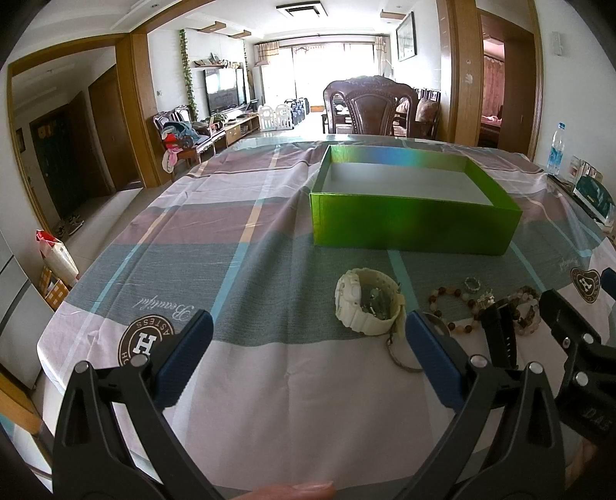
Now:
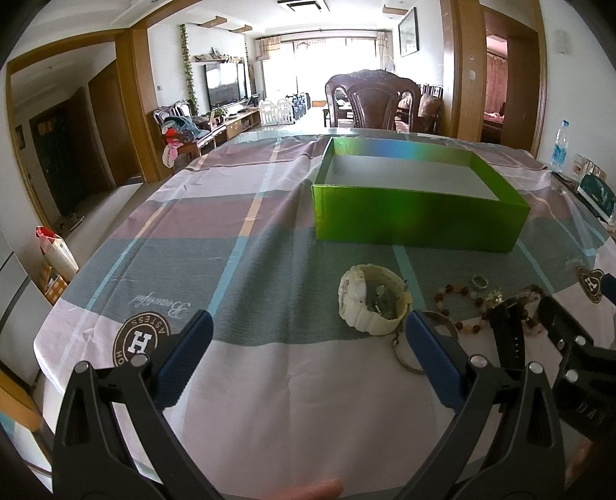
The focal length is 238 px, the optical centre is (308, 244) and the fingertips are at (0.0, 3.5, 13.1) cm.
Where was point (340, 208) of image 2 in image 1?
[337, 215]
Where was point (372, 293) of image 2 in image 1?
[367, 295]
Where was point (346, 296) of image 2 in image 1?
[342, 298]
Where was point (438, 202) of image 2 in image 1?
[433, 208]
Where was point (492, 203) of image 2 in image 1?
[486, 208]
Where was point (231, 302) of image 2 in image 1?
[233, 305]
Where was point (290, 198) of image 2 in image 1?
[289, 205]
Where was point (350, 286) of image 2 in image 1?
[346, 289]
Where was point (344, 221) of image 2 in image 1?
[341, 227]
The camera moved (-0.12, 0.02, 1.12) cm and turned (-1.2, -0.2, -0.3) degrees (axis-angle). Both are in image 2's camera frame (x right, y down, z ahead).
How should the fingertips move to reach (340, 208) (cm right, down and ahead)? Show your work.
In image 1: (337, 215)
Lens distortion: small
Corrected for the turn = (337, 215) rotated by (1.2, 0.2, 0.3) degrees = (338, 210)
Parallax in x = 338 − 340 = -2 px, too small to triangulate
Depth by eye ≈ 25.1 cm
Right of the camera = (x − centre x) × depth ÷ focal length = (340 − 308) × 25.1 ÷ 238 = 3.4 cm
Down from the camera = (y − centre y) × depth ÷ focal length = (208 − 244) × 25.1 ÷ 238 = -3.8 cm
From the fingertips = (right, down, depth) − fingertips = (3.4, -3.8, 25.1) − (0.0, 3.5, 13.1) = (3.4, -7.3, 12.0) cm
Would the fingertips close on that exact spot? no
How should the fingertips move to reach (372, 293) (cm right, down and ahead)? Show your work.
In image 1: (367, 295)
Lens distortion: small
Corrected for the turn = (367, 295) rotated by (1.2, 0.2, 0.3) degrees = (367, 290)
Parallax in x = 367 − 372 = -5 px, too small to triangulate
Depth by eye ≈ 20.0 cm
Right of the camera ≈ 5.6 cm
Down from the camera ≈ 4.3 cm
From the fingertips = (right, down, depth) − fingertips = (5.6, 4.3, 20.0) − (0.0, 3.5, 13.1) = (5.6, 0.8, 6.9) cm
Would the fingertips close on that exact spot? no
